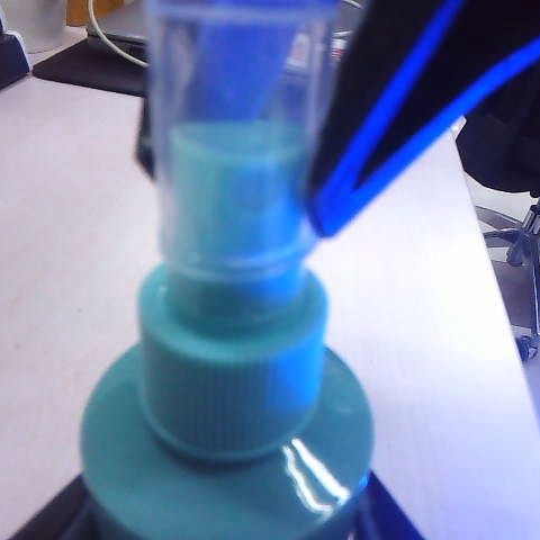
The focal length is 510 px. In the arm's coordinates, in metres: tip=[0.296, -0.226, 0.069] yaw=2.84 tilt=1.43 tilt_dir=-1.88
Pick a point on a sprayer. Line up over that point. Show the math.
Sprayer: at (228, 381)
Going straight down, the gripper lands at: (228, 475)
Offset right in the image ≈ 0.002 m
Offset up in the image ≈ -0.009 m (as if seen from straight overhead; perspective puts the point's pixel above the landing spot)
Image right, in the arm's axes = (cos(yaw), sin(yaw)) = (cos(2.84), sin(2.84)) = (-0.955, 0.297)
Image up, in the arm's axes = (-sin(yaw), cos(yaw)) = (-0.297, -0.955)
Move = offset right · image right + offset up · image up = 0.002 · (-0.955, 0.297) + (-0.009) · (-0.297, -0.955) = (0.001, 0.009) m
New position = tip + move = (0.296, -0.226) + (0.001, 0.009) = (0.297, -0.217) m
Length of the move = √(0.001² + 0.009²) = 0.009 m
Already lined up (within 0.02 m)? 0.009 < 0.02, so yes
